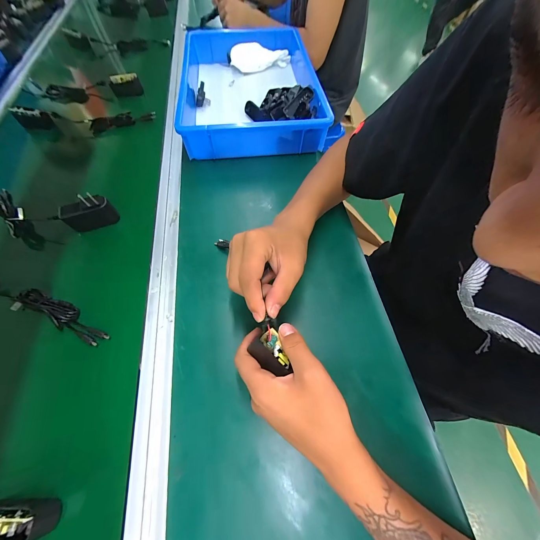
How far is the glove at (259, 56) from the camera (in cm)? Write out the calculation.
Edges: (229, 61), (290, 55)
Actual size ≈ 16.8 cm
Apparent size = √((290 − 229)² + (61 − 55)²) = 61 px
Focal length ≈ 240 px
Depth = focal length × actual size ÷ apparent size = 240 × 16.8 ÷ 61 = 66.1 cm
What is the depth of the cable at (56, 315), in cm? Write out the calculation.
Edges: (19, 293), (110, 338)
Actual size ≈ 14.4 cm
Apparent size = √((110 − 19)² + (338 − 293)²) = 102 px
Depth = focal length × actual size ÷ apparent size = 240 × 14.4 ÷ 102 = 33.9 cm
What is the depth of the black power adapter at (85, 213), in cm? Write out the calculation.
Edges: (60, 220), (112, 205)
Actual size ≈ 9.1 cm
Apparent size = √((112 − 60)² + (220 − 205)²) = 54 px
Depth = focal length × actual size ÷ apparent size = 240 × 9.1 ÷ 54 = 40.4 cm
